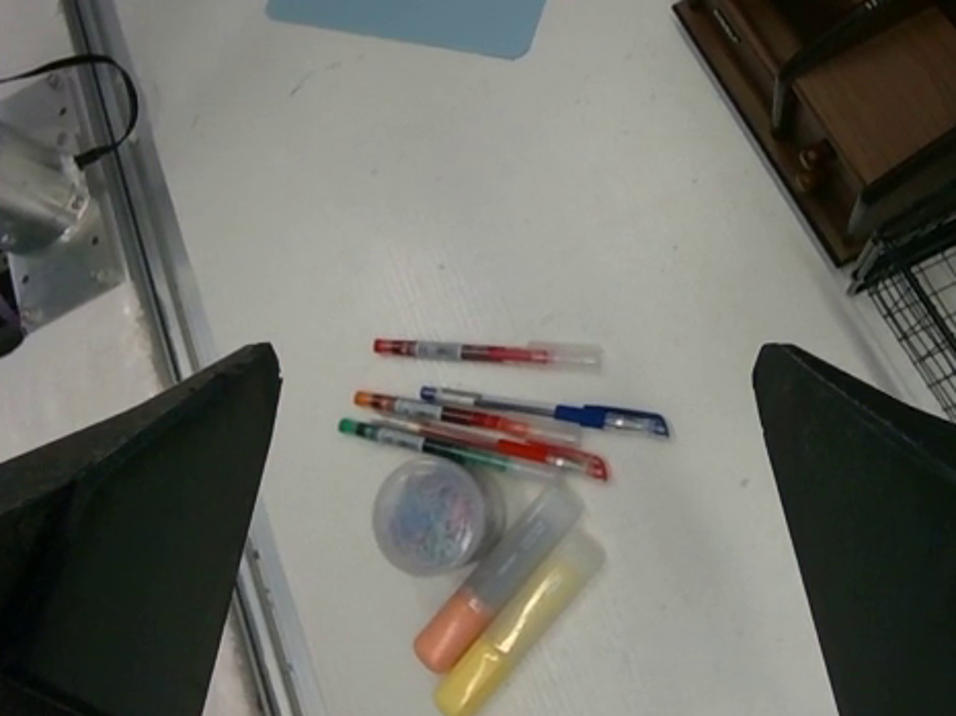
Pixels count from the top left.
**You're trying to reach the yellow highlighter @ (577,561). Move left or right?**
Right.

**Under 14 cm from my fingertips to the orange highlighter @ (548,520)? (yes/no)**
No.

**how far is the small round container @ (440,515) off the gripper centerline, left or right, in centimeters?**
Left: 4 cm.

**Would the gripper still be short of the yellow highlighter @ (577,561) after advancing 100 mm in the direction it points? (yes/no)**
No.

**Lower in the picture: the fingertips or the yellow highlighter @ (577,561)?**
The yellow highlighter @ (577,561).

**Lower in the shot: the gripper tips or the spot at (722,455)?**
The spot at (722,455).

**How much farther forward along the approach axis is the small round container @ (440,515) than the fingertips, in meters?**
0.09 m.

